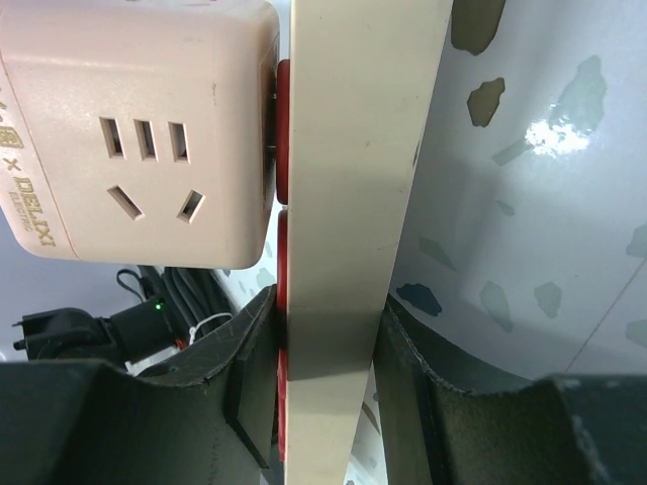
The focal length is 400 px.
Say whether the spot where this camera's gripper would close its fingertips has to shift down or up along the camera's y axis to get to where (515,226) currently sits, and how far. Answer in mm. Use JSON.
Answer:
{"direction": "up", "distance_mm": 24}

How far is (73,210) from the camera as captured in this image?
0.085 meters

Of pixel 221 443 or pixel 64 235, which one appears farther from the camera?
pixel 64 235

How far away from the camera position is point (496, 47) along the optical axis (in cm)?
9.2

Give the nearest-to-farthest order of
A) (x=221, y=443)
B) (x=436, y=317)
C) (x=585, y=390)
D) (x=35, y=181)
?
(x=585, y=390)
(x=221, y=443)
(x=35, y=181)
(x=436, y=317)

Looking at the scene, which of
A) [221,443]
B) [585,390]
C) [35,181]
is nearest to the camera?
[585,390]

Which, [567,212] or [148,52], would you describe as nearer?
[148,52]

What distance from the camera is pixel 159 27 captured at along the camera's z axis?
2.70 inches

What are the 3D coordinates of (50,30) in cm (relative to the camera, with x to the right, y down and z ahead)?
(-4.8, -3.7, 6.7)

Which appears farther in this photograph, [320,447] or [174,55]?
[320,447]

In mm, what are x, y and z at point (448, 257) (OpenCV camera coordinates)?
(37, 3, 126)

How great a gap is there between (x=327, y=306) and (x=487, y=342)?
0.180 feet

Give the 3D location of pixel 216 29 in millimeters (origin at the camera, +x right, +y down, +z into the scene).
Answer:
(-20, -38, 69)

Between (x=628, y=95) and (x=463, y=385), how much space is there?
70 mm

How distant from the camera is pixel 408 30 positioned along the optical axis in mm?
72

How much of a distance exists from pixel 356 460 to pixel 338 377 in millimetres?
133

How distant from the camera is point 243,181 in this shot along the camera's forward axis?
0.083 m

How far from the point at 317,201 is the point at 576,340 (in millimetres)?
76

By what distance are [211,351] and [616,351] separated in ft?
0.313

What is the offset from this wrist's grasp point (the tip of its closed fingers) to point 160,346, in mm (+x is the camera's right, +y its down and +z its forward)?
(-195, 93, 303)

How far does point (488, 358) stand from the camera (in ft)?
0.419

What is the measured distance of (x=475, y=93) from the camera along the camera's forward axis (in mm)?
100

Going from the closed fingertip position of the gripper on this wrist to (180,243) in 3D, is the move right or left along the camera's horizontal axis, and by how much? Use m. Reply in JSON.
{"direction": "left", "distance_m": 0.033}

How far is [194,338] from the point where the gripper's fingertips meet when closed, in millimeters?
327

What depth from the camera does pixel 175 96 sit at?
0.071 metres

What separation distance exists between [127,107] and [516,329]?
11.3 cm

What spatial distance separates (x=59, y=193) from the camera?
3.25 inches
